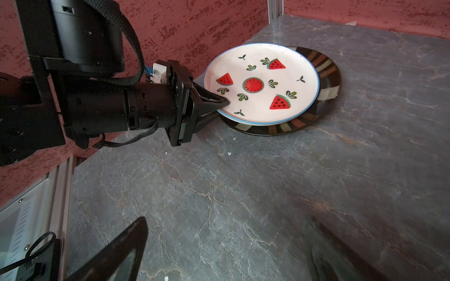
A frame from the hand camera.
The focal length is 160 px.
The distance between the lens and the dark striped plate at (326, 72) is 10.9 inches.
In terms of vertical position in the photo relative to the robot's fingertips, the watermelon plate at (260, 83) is further up.
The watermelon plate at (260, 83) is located 10.3 inches from the end effector's fingertips.
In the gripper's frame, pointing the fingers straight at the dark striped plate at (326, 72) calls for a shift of 7.3 inches to the right and 2.2 inches up.
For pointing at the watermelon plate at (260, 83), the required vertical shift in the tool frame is up.
